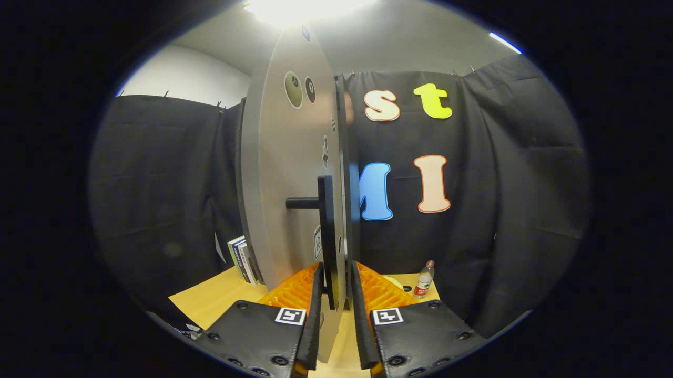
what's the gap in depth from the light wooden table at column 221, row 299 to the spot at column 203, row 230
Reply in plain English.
The camera's distance to the spot at column 203, row 230 is greater than its distance to the light wooden table at column 221, row 299 by 11.9 in.
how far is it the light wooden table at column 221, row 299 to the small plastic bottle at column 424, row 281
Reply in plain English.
The distance separating the light wooden table at column 221, row 299 and the small plastic bottle at column 424, row 281 is roughly 34.0 in.
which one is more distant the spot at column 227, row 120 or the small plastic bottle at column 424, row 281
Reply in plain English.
When the spot at column 227, row 120 and the small plastic bottle at column 424, row 281 are compared by camera distance, the farther is the spot at column 227, row 120.
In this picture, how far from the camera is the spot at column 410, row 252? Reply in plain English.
Measured from the camera, the spot at column 410, row 252 is 30.2 in away.
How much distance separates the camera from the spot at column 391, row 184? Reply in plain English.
As far as I can tell, the spot at column 391, row 184 is 29.8 in from the camera.
